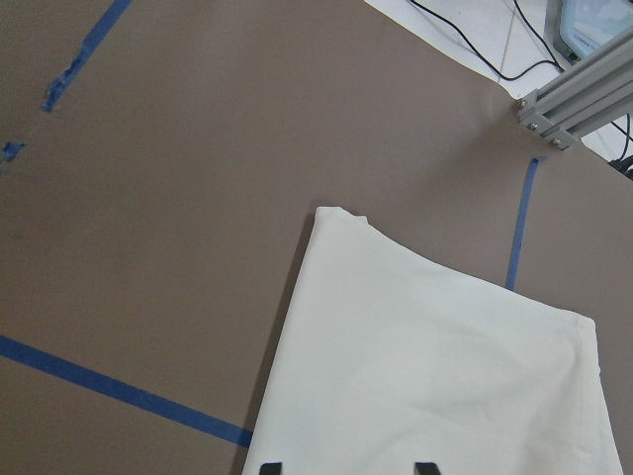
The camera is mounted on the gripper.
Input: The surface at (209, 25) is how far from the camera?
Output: about 376 millimetres
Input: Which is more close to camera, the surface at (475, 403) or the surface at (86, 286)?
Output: the surface at (86, 286)
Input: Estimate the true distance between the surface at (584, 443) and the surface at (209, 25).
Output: about 482 millimetres
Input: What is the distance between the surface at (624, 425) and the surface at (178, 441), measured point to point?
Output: about 405 millimetres
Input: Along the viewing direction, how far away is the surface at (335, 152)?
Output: about 389 millimetres
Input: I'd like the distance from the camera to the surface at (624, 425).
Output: about 429 millimetres
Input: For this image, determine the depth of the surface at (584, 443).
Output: about 404 millimetres
